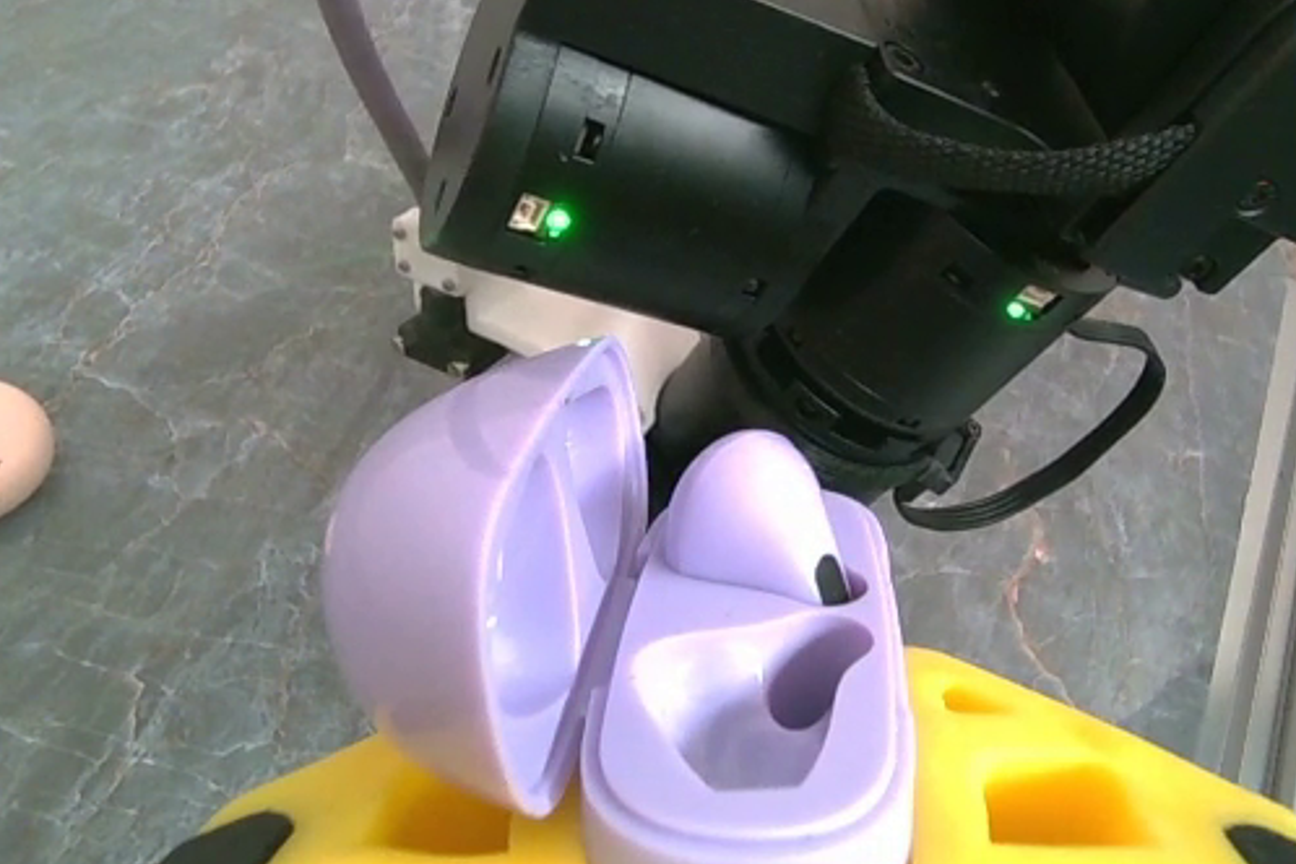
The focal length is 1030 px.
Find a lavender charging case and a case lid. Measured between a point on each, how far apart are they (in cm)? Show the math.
Lavender charging case: at (519, 636), depth ≈ 6.5 cm
Case lid: at (487, 521), depth ≈ 6.0 cm
Offset in the image plane ≈ 0.8 cm
Depth offset = 6.5 - 6.0 = 0.5 cm
Total distance = √(offset in the image plane² + depth offset²) = √(0.8² + 0.5²) = 0.9 cm
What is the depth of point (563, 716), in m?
0.07
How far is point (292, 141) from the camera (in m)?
0.44
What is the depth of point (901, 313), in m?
0.19
